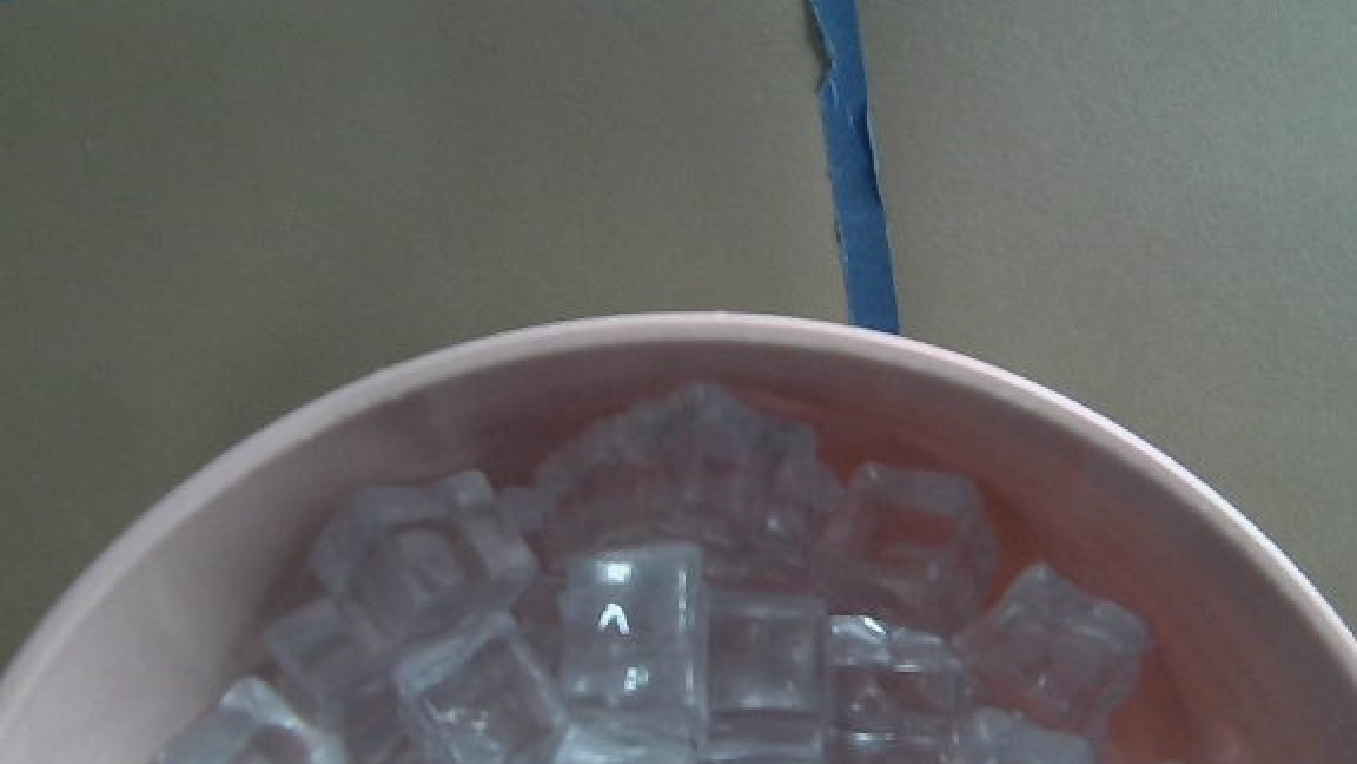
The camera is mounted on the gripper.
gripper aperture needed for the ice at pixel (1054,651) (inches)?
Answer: About 1.1 inches.
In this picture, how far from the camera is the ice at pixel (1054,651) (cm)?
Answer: About 18.1 centimetres.
